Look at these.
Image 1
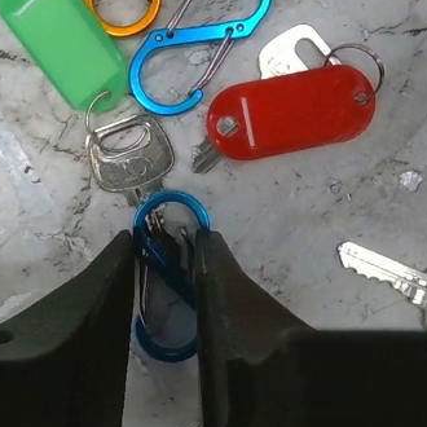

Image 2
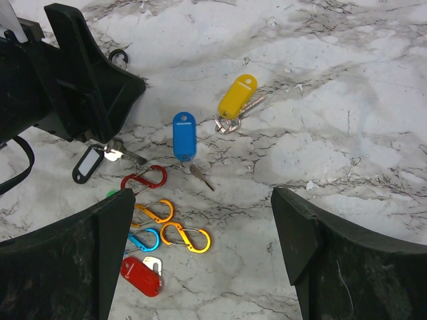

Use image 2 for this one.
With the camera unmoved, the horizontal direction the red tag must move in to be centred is right.
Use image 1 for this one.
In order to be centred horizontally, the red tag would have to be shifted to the left.
